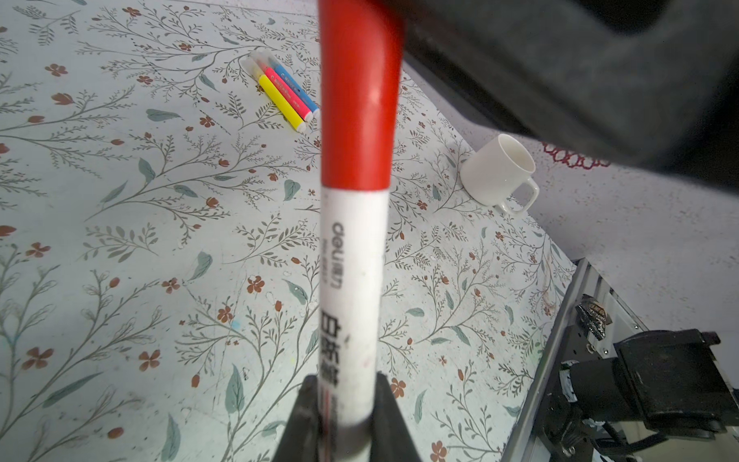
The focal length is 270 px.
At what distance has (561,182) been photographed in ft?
1.944

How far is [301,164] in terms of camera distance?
35.7 centimetres

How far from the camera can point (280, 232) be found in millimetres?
294

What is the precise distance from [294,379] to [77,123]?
309mm

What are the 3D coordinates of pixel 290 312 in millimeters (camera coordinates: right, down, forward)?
(-77, 74, 258)

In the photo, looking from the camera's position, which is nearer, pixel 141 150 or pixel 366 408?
pixel 366 408

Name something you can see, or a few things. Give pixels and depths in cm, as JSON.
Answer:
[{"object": "red cap", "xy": [361, 98], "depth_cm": 5.3}]

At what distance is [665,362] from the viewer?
298 millimetres

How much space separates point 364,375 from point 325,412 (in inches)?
0.58

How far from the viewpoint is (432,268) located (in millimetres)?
381

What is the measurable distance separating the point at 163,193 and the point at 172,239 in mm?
49

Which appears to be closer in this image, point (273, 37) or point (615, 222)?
point (273, 37)

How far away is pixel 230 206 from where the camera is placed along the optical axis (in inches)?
11.02

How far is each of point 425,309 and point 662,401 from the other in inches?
9.06

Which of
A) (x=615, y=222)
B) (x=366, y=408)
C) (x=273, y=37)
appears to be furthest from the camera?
(x=615, y=222)

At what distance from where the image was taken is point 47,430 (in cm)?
15.0

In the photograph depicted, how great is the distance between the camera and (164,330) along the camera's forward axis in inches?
7.98

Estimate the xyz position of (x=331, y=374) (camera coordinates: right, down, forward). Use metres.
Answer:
(-0.010, 0.035, 0.070)
